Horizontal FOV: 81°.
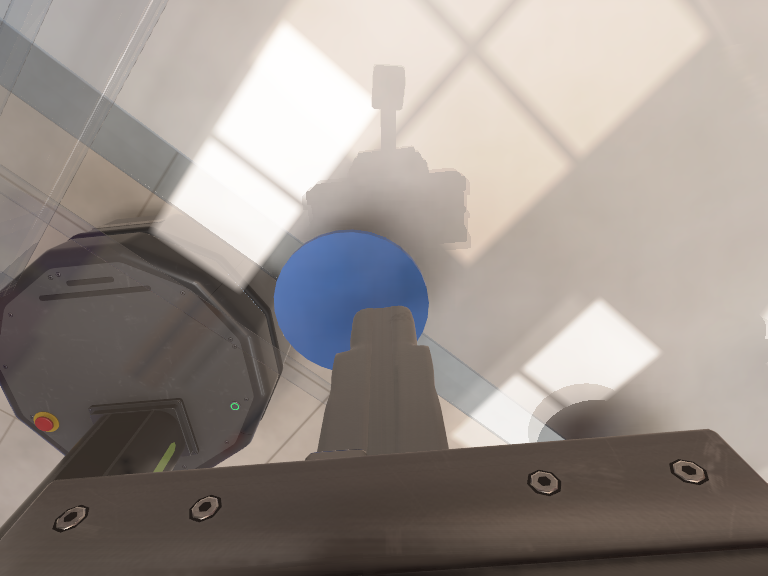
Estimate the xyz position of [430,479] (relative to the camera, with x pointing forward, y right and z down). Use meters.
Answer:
(0.069, 0.007, 0.029)

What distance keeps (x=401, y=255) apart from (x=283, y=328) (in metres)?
0.061

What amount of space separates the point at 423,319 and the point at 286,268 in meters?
0.062

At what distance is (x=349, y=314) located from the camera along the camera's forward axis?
0.637 feet

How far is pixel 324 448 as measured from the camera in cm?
9.5

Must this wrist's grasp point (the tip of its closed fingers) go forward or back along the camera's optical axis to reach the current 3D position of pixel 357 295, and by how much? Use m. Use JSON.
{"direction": "forward", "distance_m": 0.028}

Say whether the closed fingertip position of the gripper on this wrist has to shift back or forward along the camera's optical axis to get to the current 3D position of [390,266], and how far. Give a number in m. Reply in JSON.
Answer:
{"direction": "forward", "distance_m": 0.022}

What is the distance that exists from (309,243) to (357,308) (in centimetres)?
3.4

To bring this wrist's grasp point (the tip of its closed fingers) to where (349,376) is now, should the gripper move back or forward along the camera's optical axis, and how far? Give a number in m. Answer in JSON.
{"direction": "back", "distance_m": 0.044}

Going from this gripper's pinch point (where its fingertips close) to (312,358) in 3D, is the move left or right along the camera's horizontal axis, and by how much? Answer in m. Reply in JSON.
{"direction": "left", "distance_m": 0.032}

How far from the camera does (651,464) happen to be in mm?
67

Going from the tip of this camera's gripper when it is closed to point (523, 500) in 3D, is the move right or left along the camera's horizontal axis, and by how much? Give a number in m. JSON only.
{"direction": "right", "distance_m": 0.019}

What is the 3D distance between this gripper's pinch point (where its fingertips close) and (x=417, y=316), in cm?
3.4

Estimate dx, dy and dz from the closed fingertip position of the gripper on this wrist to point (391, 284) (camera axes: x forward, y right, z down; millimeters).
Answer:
(26, 3, -17)

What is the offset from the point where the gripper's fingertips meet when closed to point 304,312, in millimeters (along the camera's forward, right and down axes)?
(31, -34, -5)

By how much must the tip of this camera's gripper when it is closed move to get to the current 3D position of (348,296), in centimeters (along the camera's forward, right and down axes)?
(2.8, -1.5, -1.2)

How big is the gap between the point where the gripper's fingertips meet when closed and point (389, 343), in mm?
28

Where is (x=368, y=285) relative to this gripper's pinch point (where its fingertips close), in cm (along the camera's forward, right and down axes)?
(2.6, -0.7, -1.7)

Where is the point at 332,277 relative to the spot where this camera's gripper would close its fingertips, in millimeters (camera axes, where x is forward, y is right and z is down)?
(25, -22, -20)

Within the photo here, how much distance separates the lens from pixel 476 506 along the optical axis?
0.064m
